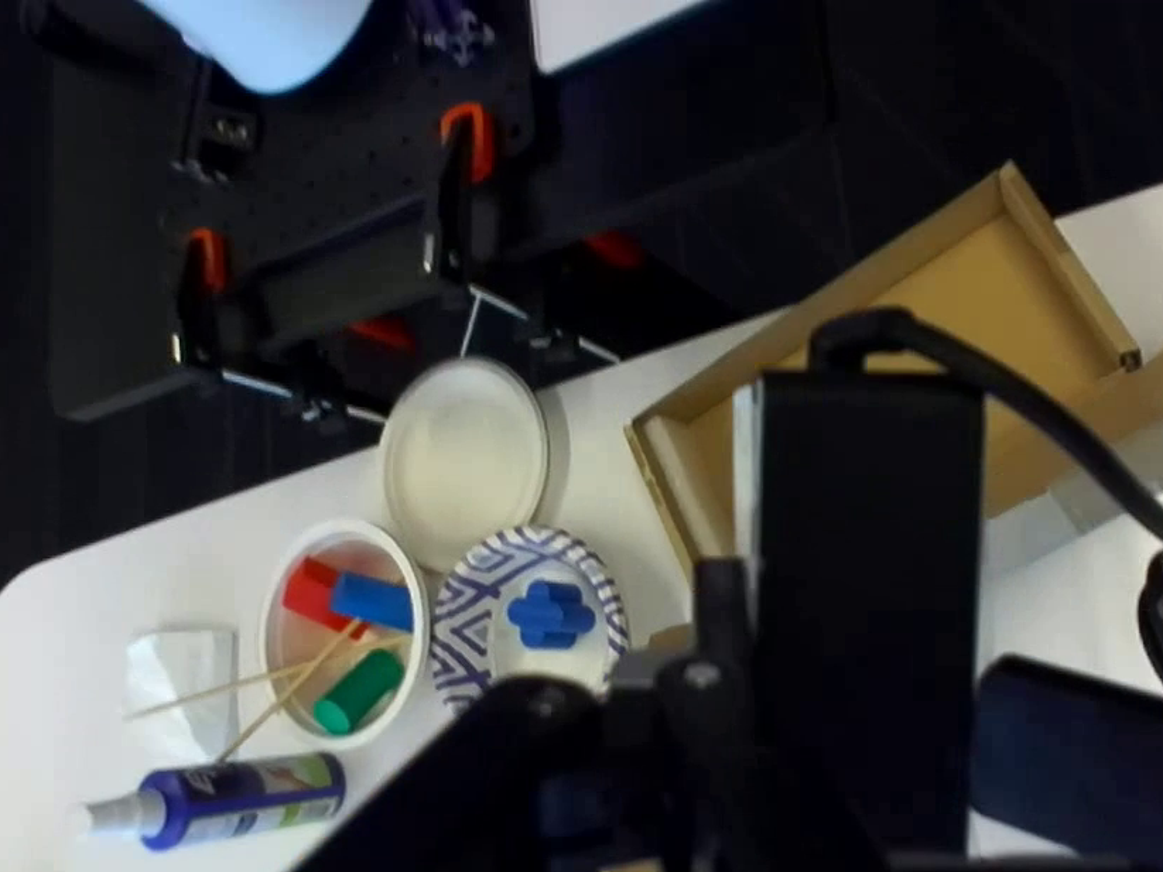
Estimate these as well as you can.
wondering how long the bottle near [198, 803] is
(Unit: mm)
approximately 179 mm

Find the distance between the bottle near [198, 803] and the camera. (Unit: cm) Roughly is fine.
approximately 67 cm

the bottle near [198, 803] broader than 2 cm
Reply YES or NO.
YES

